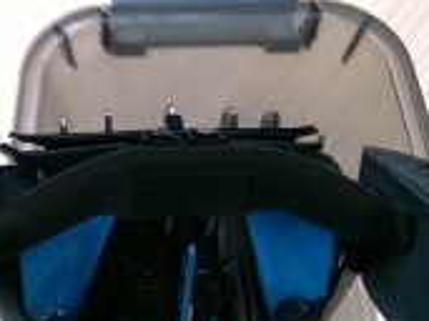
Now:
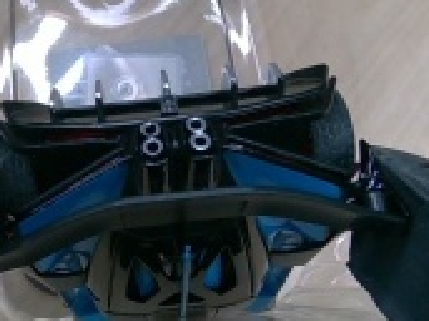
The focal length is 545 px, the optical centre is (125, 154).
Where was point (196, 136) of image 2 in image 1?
moved
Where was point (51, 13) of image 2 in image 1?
hidden
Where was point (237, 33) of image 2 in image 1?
hidden
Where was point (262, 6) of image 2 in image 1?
hidden
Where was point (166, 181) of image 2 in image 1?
moved
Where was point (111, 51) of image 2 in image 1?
hidden
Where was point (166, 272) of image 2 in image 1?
moved
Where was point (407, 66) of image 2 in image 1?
out of view
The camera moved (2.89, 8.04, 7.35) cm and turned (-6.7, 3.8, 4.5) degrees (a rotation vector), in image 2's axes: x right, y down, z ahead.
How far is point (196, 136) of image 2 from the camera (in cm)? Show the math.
Same point in image 1: it moved, so can't triangulate
Estimated depth ≈ 7.8 cm
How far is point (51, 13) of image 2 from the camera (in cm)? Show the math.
Same point in image 1: hidden, so can't triangulate
Estimated depth ≈ 26.2 cm
